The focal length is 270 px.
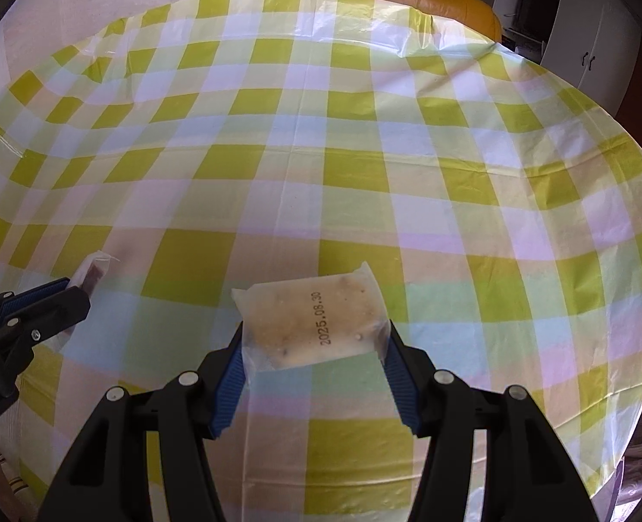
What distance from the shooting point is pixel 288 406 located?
11.8cm

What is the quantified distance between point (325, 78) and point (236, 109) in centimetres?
12.2

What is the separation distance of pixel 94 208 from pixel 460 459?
294 millimetres

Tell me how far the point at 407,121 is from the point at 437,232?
0.150 m

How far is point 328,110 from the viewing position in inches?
10.39

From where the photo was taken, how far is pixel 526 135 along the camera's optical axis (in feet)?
0.733

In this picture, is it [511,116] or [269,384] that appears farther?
[511,116]

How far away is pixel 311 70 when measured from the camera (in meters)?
0.285

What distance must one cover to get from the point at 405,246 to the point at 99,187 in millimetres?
290

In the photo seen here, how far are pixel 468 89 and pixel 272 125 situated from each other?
26.2cm

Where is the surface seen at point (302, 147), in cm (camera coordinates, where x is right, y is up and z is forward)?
(-1.7, 10.6, 23.2)

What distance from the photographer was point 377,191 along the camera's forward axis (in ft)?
0.683

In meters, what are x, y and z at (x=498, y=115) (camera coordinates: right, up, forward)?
(0.225, 0.183, 0.243)

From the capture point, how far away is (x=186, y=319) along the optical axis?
0.137m

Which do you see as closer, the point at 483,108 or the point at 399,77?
the point at 483,108

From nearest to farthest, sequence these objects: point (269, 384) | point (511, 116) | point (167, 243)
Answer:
point (269, 384) < point (167, 243) < point (511, 116)

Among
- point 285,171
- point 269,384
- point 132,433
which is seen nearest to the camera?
point 132,433

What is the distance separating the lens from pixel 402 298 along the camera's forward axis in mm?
158

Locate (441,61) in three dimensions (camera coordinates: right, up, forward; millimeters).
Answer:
(179, 292, 279)

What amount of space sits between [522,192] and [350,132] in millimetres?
193

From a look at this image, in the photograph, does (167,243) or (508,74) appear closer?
(167,243)

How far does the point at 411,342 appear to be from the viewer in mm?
142

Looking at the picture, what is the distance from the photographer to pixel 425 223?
194mm
